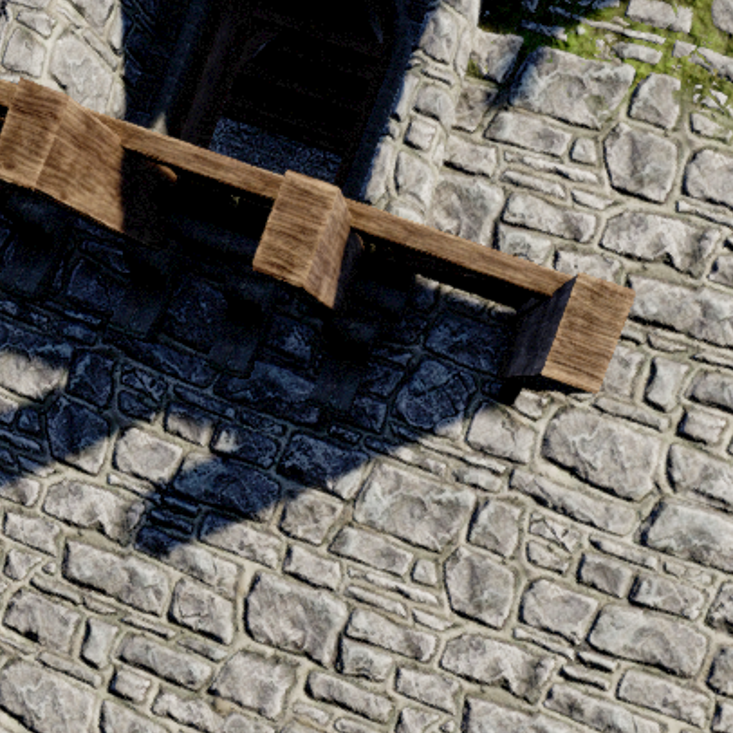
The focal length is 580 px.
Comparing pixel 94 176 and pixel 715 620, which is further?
pixel 715 620

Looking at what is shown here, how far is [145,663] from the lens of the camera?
4.76 meters

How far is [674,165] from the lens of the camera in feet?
14.7

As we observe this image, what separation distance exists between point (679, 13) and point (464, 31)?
66.3 inches

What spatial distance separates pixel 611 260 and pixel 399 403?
6.54 feet

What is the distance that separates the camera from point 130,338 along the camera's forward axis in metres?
4.87

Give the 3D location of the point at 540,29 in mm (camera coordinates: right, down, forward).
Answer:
(1380, -2653, 4612)

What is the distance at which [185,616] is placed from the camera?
4.74 m

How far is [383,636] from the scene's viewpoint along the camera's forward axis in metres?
4.57

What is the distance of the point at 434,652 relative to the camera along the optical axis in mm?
4529

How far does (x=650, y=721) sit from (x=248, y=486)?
12.0ft

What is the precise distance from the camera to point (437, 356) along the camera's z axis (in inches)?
181

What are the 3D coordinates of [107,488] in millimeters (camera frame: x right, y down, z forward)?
(-2160, 1024, 4846)

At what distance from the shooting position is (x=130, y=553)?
15.8 ft

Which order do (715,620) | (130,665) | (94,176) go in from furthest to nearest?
(130,665) > (715,620) > (94,176)

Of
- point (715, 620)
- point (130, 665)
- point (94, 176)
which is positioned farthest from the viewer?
point (130, 665)

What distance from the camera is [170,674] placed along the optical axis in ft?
15.5

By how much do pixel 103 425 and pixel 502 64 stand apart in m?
4.38

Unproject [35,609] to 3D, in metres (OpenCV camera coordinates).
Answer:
(-2.79, 2.05, 4.87)

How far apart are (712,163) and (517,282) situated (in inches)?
94.2

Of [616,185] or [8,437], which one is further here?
[8,437]

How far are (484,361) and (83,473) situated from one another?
3.45m
